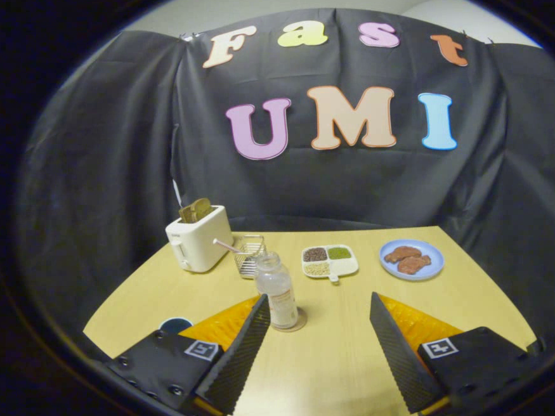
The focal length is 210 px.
Find the depth of the blue plate at x=412, y=259. -> Somewhere near 0.461 m.
What's the camera depth reading for point x=215, y=342? -> Maybe 0.078 m.
farther from camera: point x=247, y=151 or the divided dish at x=330, y=261? -> Point x=247, y=151 is further.
distance from the blue plate at x=412, y=259 to the toaster at x=198, y=238? -> I'd say 0.604 m.
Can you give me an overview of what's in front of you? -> I'm looking at a light wooden table set up with a white toaster, a wire rack, a clear bottle, a white divided dish and a blue plate of brown food. Behind it hangs a black cloth decorated with large colourful letters. My two gripper fingers reach in from the bottom of the view.
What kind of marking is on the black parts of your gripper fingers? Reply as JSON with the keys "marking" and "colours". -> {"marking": "square fiducial tag", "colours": ["black", "white"]}
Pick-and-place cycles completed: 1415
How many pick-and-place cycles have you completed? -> I have completed 1415 pick-and-place cycles.
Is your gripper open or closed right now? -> It's open.
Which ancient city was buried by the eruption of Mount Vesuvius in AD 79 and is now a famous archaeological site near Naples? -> That city was Pompeii.
